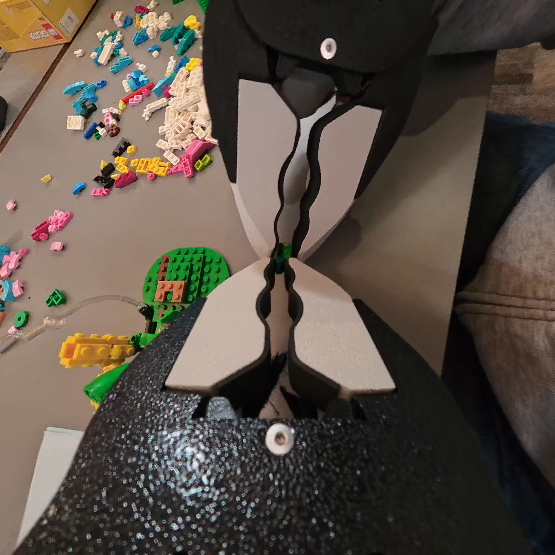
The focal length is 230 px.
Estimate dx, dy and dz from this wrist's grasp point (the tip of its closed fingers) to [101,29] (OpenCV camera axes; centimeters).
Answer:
(-27.8, -38.1, 22.3)

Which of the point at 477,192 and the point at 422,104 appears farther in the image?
the point at 477,192

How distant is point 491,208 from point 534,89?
1176 millimetres

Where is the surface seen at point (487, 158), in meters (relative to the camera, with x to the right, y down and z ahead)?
(0.231, -0.131, 0.255)

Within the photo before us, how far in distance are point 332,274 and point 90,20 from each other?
593 millimetres

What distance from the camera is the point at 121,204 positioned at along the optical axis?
9.45 inches

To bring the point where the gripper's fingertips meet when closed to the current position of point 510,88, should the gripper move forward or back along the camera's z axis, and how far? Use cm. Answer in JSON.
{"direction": "forward", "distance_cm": 76.1}

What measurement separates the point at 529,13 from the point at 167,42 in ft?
1.206

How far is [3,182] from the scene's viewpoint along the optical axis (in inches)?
12.45

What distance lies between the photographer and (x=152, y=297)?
191mm

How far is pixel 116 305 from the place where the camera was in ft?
0.670

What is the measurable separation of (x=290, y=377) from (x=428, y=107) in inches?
8.66

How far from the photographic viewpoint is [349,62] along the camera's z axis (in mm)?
92

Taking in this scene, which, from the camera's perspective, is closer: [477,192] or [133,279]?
[133,279]

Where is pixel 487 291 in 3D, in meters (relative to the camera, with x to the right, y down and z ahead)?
(0.162, 0.011, 0.180)

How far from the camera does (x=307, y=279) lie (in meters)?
0.106

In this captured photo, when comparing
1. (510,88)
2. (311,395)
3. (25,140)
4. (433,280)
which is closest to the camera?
(311,395)

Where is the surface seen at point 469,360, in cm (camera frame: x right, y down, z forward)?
(18.4, 7.9, 22.2)

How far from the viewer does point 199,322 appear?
8.3cm

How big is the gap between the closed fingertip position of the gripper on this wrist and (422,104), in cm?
17.0

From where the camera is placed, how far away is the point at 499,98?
90.5cm

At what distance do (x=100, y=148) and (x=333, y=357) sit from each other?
35.6 centimetres

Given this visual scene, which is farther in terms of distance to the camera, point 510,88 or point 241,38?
point 510,88

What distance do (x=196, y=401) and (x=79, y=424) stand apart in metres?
0.196

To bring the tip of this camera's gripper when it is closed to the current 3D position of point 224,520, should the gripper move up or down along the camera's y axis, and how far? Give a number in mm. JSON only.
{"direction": "down", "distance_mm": 50}

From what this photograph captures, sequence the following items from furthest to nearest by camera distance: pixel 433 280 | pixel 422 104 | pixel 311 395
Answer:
pixel 422 104
pixel 433 280
pixel 311 395

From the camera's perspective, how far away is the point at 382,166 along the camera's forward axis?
17.3 centimetres
